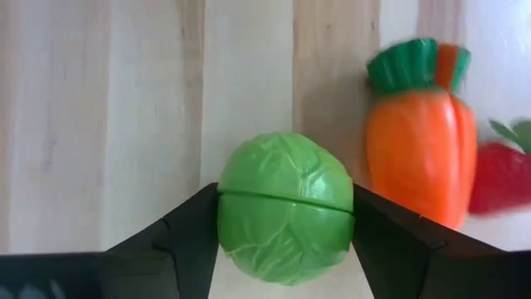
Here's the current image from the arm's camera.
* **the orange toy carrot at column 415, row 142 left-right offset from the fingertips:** 4.5 centimetres right
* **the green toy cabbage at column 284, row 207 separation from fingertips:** 2.8 centimetres
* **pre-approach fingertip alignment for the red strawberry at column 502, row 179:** 8.9 centimetres right; 0.5 centimetres up
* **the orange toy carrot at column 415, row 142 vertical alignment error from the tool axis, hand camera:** 2.4 centimetres up
